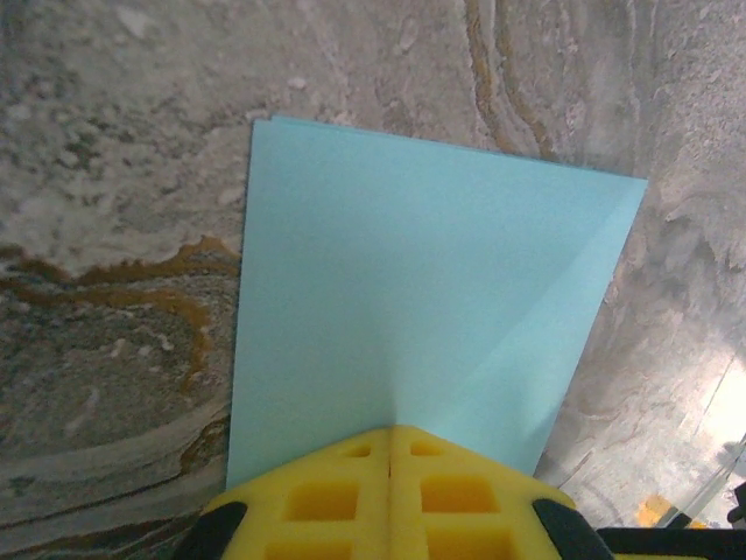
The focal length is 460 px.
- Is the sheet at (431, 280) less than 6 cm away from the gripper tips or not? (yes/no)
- yes
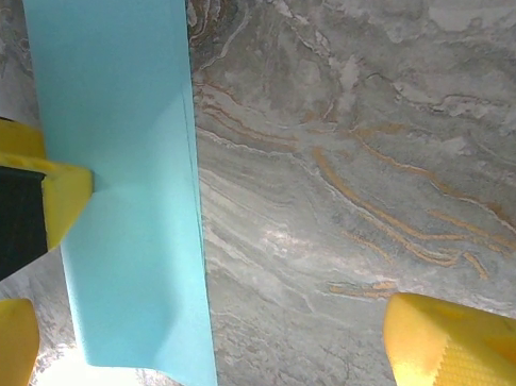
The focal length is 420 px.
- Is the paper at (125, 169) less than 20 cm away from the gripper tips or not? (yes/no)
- yes
